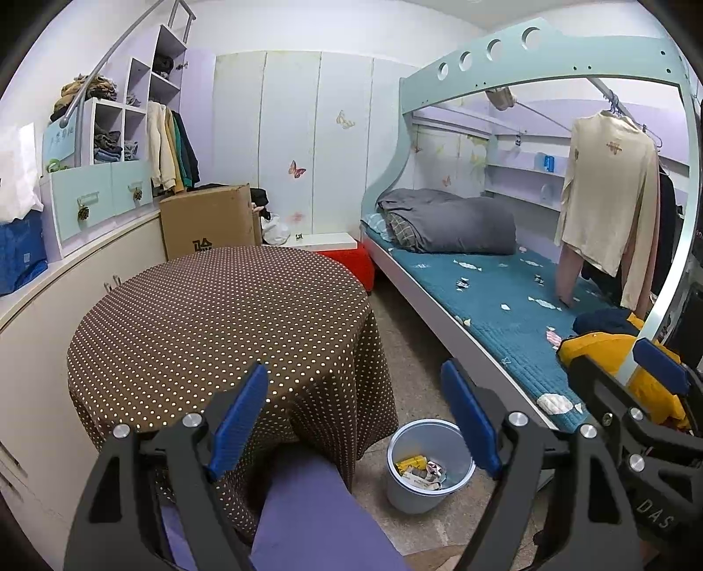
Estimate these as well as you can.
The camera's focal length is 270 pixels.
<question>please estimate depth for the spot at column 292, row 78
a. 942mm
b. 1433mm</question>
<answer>b</answer>
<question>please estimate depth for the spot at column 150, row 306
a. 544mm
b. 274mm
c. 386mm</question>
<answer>c</answer>
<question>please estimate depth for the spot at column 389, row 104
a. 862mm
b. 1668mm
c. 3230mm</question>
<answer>b</answer>
